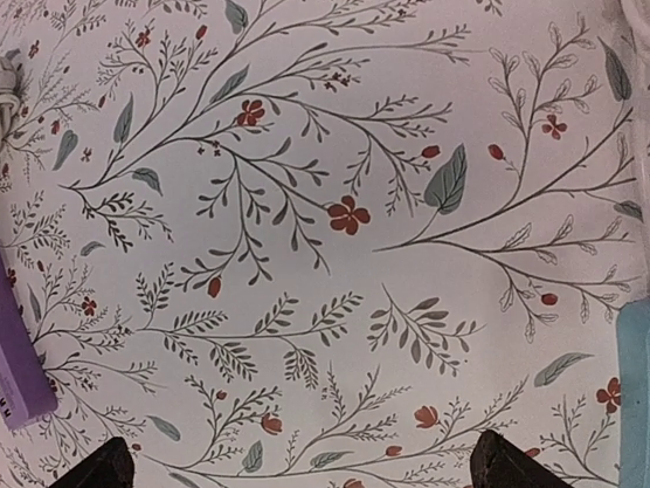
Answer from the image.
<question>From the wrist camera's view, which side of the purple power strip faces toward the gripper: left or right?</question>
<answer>right</answer>
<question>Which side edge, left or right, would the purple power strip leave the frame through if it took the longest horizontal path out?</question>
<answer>right</answer>
